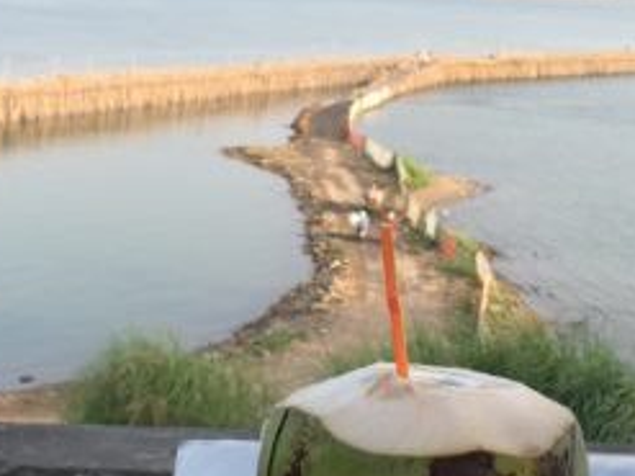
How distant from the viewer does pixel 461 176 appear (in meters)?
37.8

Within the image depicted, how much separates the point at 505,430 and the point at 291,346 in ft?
56.5

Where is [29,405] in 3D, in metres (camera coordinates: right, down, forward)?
(-3.17, 1.84, 15.54)

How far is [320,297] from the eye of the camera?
22547 millimetres

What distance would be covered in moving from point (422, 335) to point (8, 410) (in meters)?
8.99

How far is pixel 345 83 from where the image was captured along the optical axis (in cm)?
6359

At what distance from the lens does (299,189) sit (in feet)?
113

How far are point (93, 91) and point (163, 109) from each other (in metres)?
3.68

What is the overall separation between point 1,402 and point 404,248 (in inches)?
478

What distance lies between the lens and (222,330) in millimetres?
20866

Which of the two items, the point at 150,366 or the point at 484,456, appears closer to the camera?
the point at 484,456

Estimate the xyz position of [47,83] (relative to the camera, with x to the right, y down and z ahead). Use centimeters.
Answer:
(-864, -494, 4484)

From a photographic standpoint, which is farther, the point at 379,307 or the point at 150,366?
the point at 379,307

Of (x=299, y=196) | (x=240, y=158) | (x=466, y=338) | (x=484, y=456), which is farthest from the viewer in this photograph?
(x=240, y=158)

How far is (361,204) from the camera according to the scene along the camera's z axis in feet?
105

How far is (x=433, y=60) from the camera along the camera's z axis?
73.7 metres

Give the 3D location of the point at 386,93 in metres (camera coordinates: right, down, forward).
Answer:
(2.95, -6.12, 59.37)

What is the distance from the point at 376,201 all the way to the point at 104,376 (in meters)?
22.7

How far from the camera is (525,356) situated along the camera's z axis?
6664 millimetres

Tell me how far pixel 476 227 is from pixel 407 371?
29.1 m

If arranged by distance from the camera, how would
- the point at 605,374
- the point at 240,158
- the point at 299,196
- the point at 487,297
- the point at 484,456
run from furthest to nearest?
the point at 240,158 > the point at 299,196 > the point at 487,297 > the point at 605,374 > the point at 484,456

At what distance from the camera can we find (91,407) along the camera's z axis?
8132 millimetres

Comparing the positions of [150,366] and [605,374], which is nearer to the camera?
[605,374]
